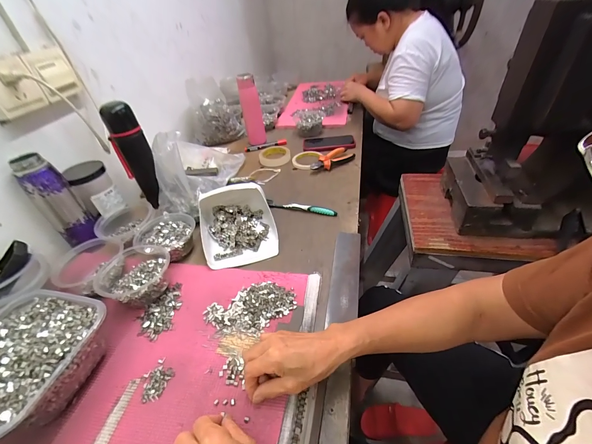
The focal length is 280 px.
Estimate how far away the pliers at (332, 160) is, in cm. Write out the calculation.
Opposite edges: (310, 169), (354, 153)
Real span across the view ≈ 13.7 cm
Span in pixels = √((354 − 310)² + (169 − 153)²) = 47 px
Distance = focal length × real span / span in pixels = 280 × 13.7 / 47 = 81.6 cm
